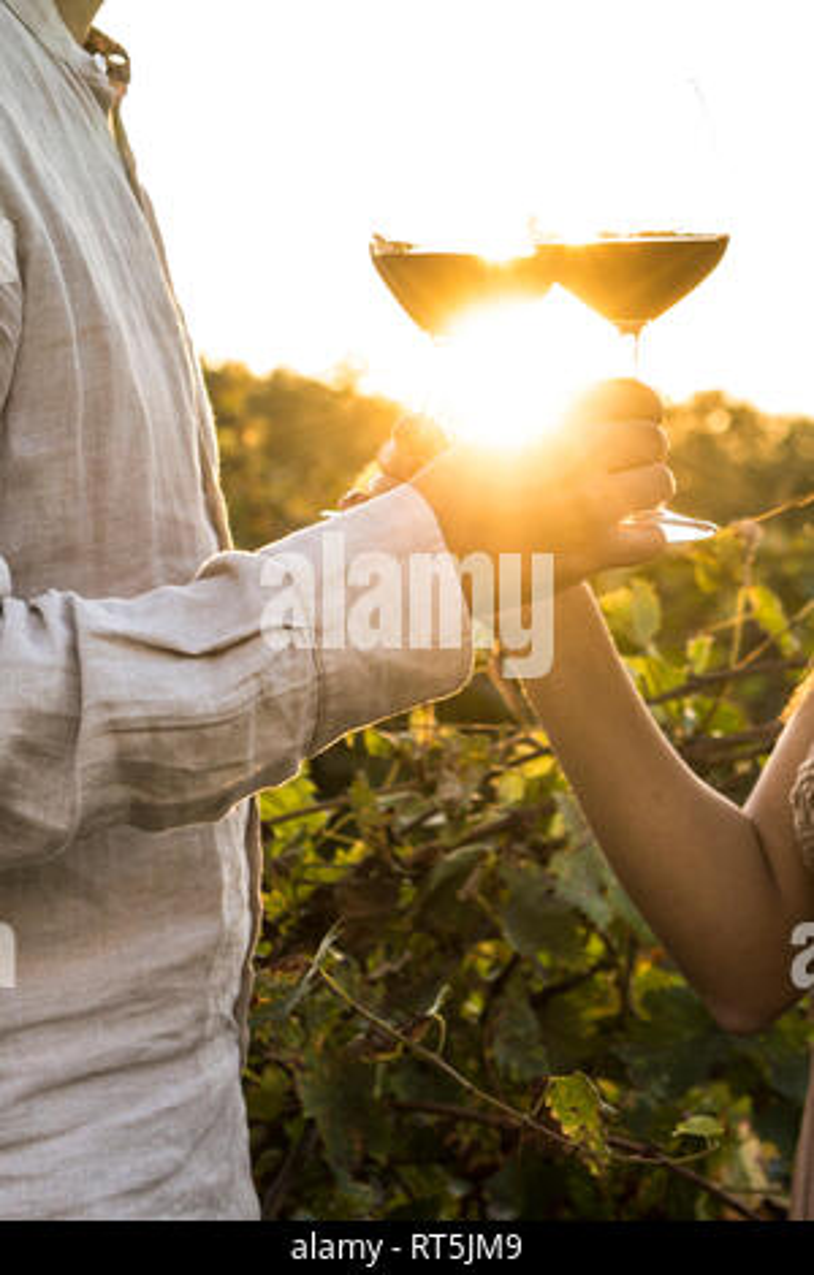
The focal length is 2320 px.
Q1. Is the shirt cuff more than 0.1 m in width?
A1. No.

Q2. Quick one: depth of the shirt cuff? Report lengths in meters. Digits only.
A2. 0.938

